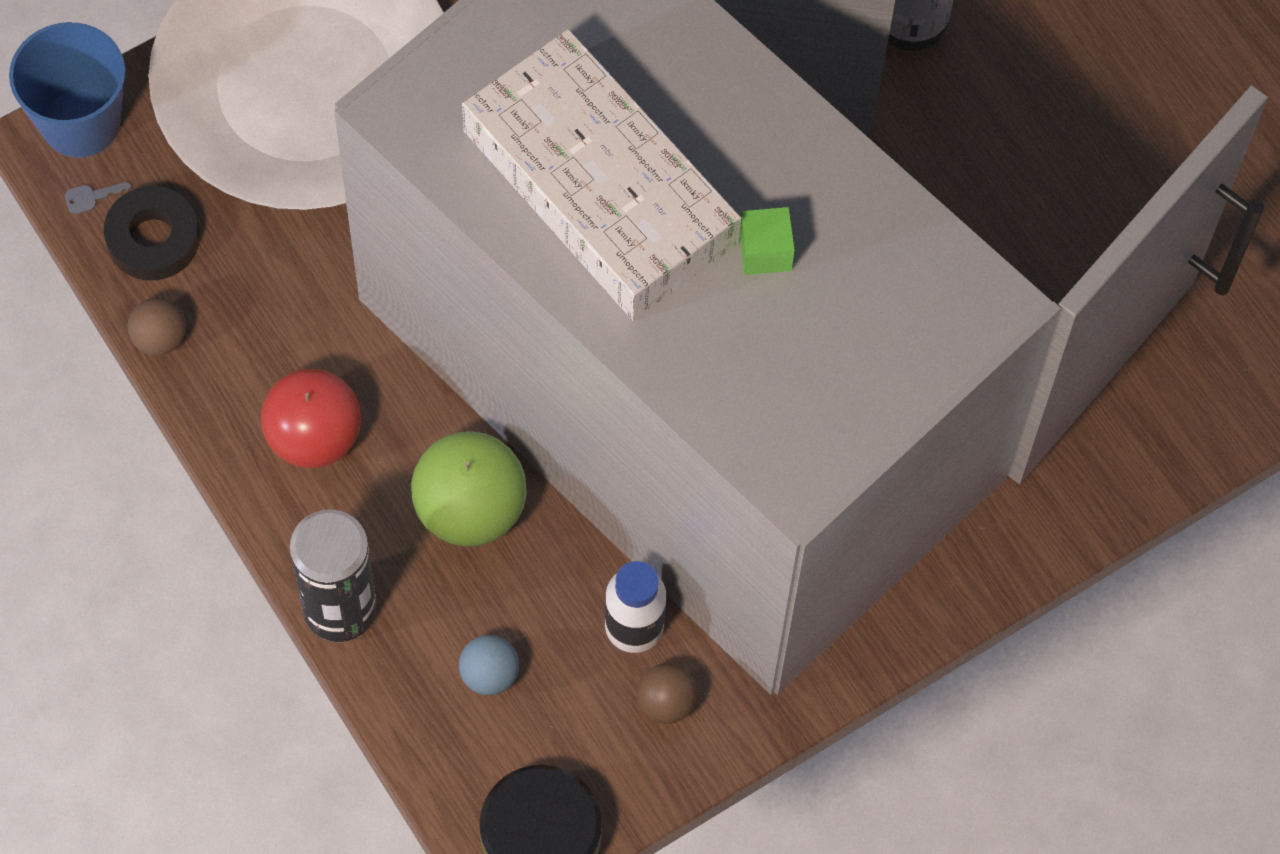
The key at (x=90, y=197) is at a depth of 2.57m.
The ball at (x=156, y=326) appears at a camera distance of 2.49m.
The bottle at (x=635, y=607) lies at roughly 2.37m from the camera.
